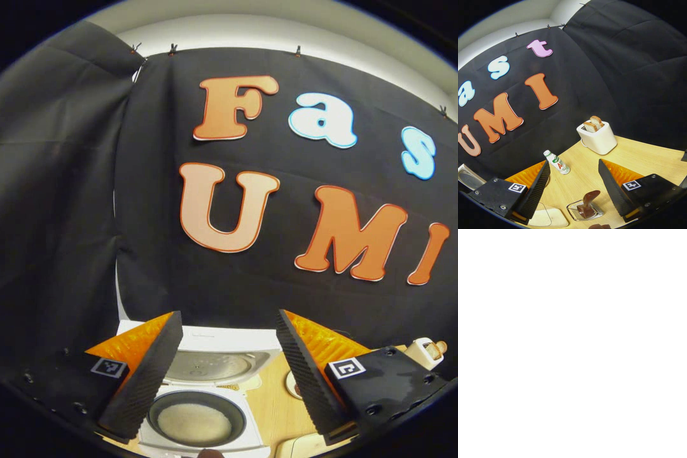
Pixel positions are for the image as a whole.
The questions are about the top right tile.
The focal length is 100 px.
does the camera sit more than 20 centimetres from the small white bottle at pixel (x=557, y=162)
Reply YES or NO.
YES
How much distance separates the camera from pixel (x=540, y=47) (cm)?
Roughly 72.8 centimetres.
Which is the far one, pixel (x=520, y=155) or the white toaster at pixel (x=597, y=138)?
I'd go with pixel (x=520, y=155).
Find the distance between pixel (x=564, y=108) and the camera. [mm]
811 millimetres from the camera.
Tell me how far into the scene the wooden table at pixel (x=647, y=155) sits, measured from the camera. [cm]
That's 29.2 centimetres.
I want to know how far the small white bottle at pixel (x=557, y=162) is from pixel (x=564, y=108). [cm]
About 49.1 centimetres.
